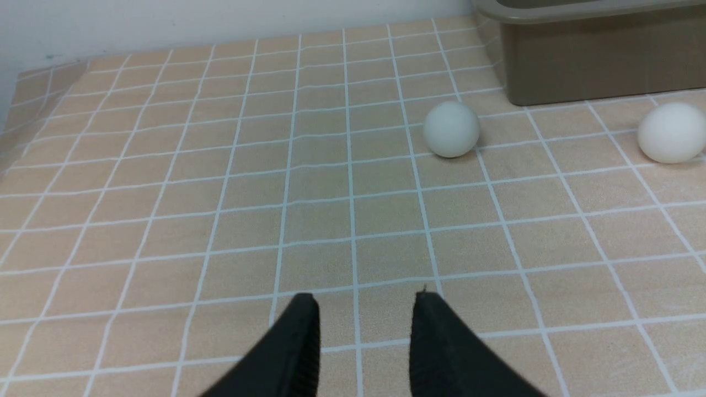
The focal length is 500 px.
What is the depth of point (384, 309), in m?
0.28
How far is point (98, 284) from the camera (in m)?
0.32
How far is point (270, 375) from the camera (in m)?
0.08
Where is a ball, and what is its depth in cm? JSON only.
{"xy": [450, 129], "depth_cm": 34.9}
